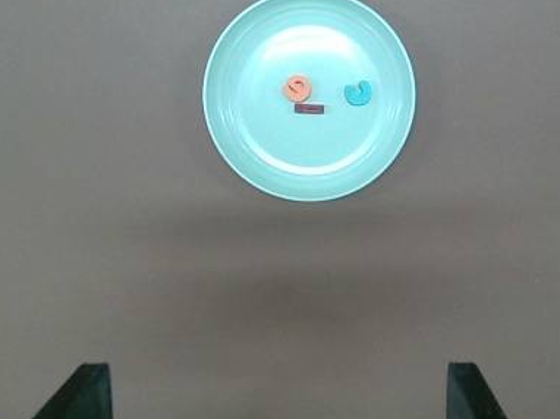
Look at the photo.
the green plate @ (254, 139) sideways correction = 5 cm left
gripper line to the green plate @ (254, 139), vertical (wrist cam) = 5 cm up
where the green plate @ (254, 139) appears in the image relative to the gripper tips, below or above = above
